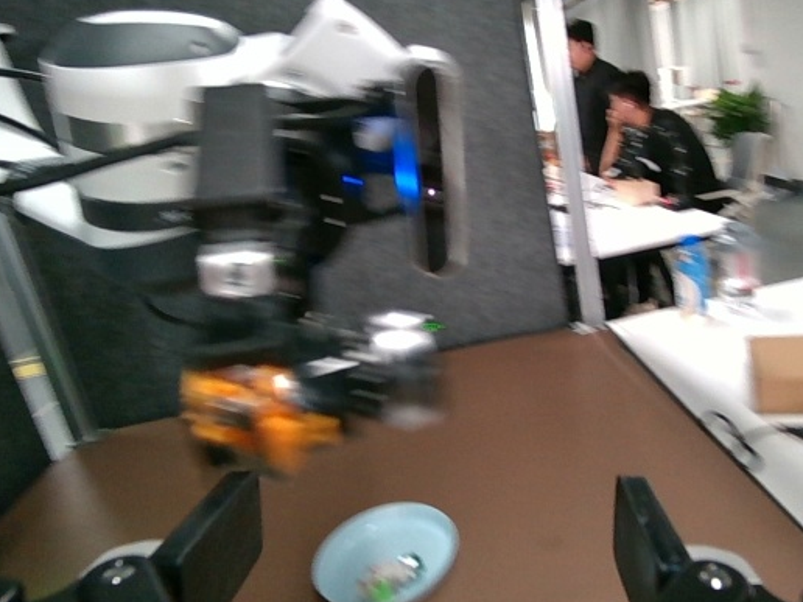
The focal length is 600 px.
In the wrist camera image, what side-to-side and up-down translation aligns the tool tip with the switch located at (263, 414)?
Left 2 inches; up 1 inch.
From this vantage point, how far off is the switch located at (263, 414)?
About 7 inches.
